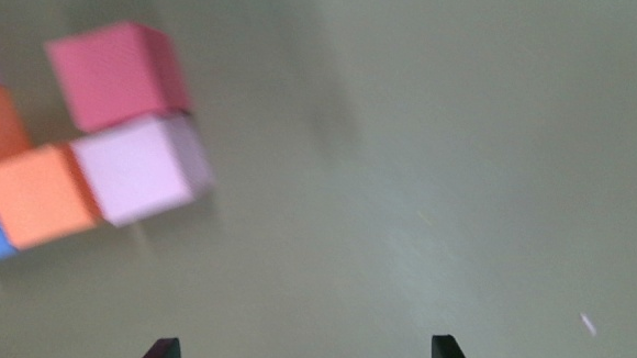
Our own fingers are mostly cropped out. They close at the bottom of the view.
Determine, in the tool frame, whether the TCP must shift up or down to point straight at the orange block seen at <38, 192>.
For pointing at the orange block seen at <38, 192>, the required vertical shift in the tool frame is up.
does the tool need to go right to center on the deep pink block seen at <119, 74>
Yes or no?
no
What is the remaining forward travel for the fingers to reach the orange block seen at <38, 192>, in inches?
5.4 in.
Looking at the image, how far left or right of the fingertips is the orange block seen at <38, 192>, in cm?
Roughly 19.5 cm left.
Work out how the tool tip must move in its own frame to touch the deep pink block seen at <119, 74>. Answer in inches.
Go 5.3 in left, 4.7 in up and 5.4 in forward.
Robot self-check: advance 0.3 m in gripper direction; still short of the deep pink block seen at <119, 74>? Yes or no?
no
